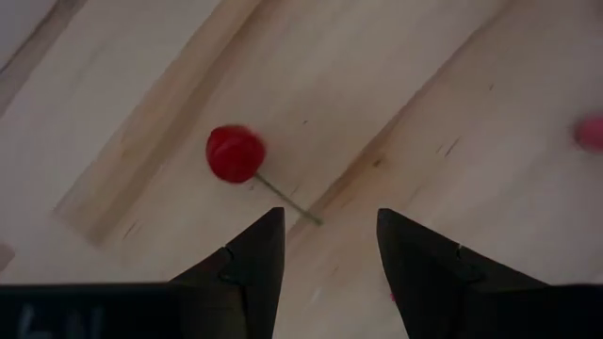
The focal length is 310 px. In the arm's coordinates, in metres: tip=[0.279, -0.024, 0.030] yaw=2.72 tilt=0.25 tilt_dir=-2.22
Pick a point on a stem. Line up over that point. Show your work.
Stem: at (287, 199)
Where the gripper would land: (319, 202)
Gap right in the picture ≈ -0.016 m
Gap up in the picture ≈ 0.002 m
Picture right, in the arm's axes = (cos(yaw), sin(yaw)) = (cos(2.72), sin(2.72)) = (-0.912, 0.409)
Picture up, in the arm's axes = (-sin(yaw), cos(yaw)) = (-0.409, -0.912)
Move = gap right · picture right + gap up · picture up = -0.016 · (-0.912, 0.409) + 0.002 · (-0.409, -0.912) = (0.014, -0.008) m
New position = tip + move = (0.279, -0.024) + (0.014, -0.008) = (0.293, -0.032) m
Distance to move = √(0.014² + (-0.008)²) = 0.016 m
Lined up to begin with (within 0.02 m)? 0.016 < 0.02, so yes
